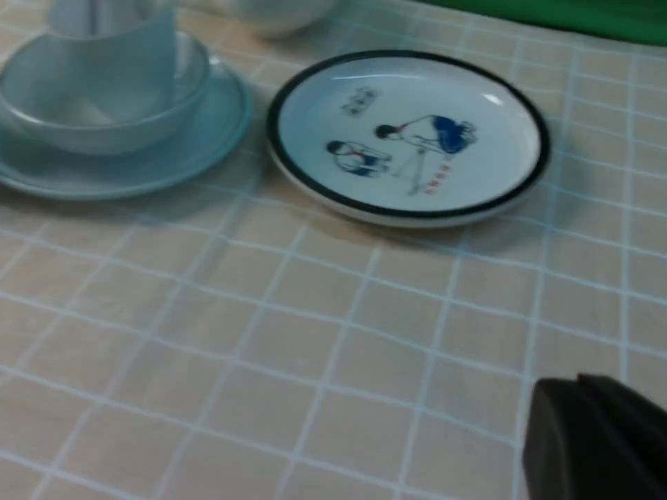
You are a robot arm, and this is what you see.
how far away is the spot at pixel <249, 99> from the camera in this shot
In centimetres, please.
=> 45.1 cm
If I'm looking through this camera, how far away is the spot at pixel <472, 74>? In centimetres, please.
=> 48.8 cm
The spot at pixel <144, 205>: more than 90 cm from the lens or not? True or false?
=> False
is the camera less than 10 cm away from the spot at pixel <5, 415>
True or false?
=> False
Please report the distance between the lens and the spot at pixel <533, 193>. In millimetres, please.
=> 424 mm
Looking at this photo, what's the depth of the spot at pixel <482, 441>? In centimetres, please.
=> 29.5 cm
